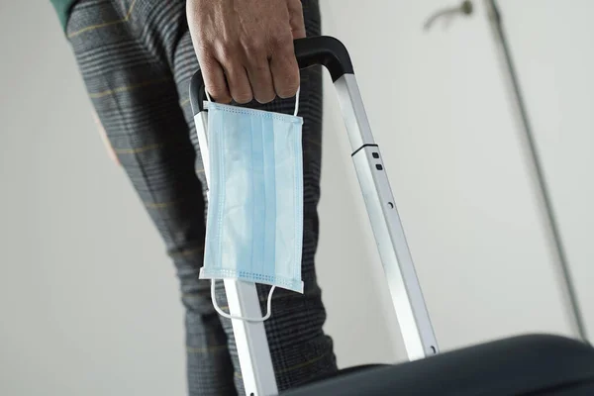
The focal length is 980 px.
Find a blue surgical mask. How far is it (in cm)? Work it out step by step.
Pixel: (253, 198)
Endpoints: (251, 109), (255, 319)
Size in pixels = √((255 − 251)² + (319 − 109)²) = 210 px
Physical size ≈ 21.4 cm
Depth = focal length × physical size ÷ size in pixels = 980 × 21.4 ÷ 210 = 99.9 cm
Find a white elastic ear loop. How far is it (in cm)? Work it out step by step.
Pixel: (240, 317)
Endpoints: (213, 302), (271, 311)
Size in pixels = √((271 − 213)² + (311 − 302)²) = 59 px
Physical size ≈ 5.7 cm
Depth = focal length × physical size ÷ size in pixels = 980 × 5.7 ÷ 59 = 94.7 cm
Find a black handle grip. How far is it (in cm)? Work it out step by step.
Pixel: (305, 59)
Endpoints: (190, 91), (345, 49)
Size in pixels = √((345 − 190)² + (91 − 49)²) = 161 px
Physical size ≈ 16.3 cm
Depth = focal length × physical size ÷ size in pixels = 980 × 16.3 ÷ 161 = 99.2 cm
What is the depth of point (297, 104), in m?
1.029
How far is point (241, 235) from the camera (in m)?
0.987
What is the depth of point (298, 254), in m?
1.006
